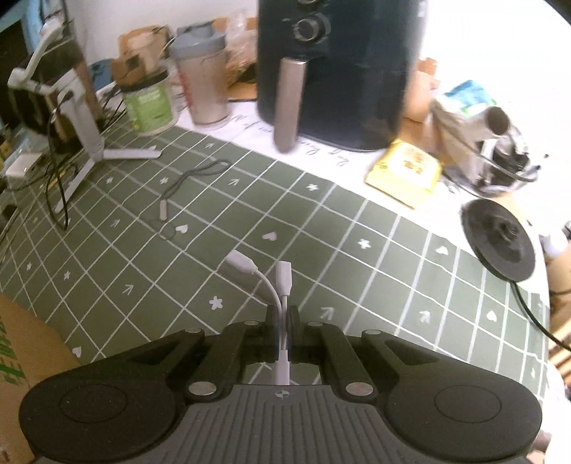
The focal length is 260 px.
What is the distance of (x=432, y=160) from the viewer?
35.2 centimetres

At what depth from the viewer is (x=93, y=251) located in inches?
11.45

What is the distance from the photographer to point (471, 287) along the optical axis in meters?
0.268

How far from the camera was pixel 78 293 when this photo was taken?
0.844ft

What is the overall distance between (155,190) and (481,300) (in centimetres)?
46.2

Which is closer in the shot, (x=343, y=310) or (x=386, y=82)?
(x=343, y=310)

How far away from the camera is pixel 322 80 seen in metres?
0.313

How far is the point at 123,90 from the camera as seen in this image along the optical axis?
1.151 ft

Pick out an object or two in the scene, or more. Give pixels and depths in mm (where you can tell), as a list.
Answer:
- green checked tablecloth [321, 232]: 311 mm
- short white adapter cable [284, 278]

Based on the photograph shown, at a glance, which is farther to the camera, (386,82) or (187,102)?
(187,102)

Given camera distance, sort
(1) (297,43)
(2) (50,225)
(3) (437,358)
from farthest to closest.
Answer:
(2) (50,225), (1) (297,43), (3) (437,358)

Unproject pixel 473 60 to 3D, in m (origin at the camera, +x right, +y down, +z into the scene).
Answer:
(0.432, -0.424, 0.370)

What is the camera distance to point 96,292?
259 millimetres

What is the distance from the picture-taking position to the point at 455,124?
10.54 inches

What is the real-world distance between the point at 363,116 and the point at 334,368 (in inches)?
14.63

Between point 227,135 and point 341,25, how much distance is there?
0.265 metres

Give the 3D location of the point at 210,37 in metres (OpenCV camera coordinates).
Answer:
(-0.106, -0.317, 0.300)

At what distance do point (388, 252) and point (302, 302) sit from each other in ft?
0.391
